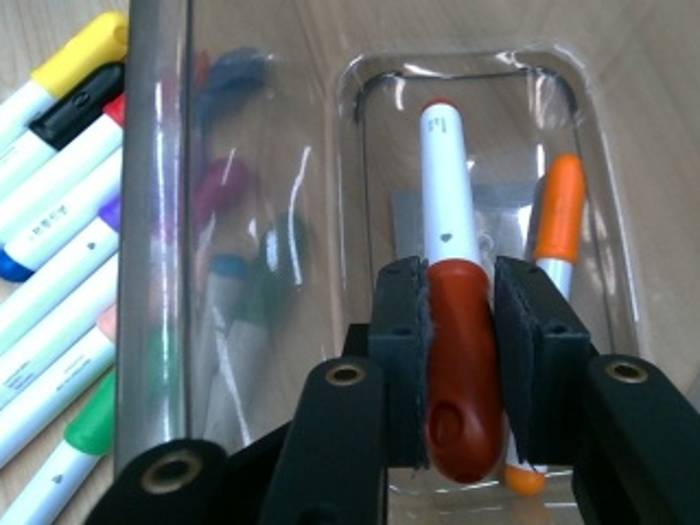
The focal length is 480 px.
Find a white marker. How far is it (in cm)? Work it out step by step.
Position in the image: (12, 372)
Opposite edges: (31, 329), (57, 358)
Size in pixels = sqrt((57 - 31)^2 + (358 - 329)^2) = 39 px
Physical size ≈ 1.5 cm
Distance = focal length * physical size / size in pixels = 480 * 1.5 / 39 = 18.5 cm
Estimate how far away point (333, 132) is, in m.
0.21
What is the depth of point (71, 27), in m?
0.22
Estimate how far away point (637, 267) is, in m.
0.21
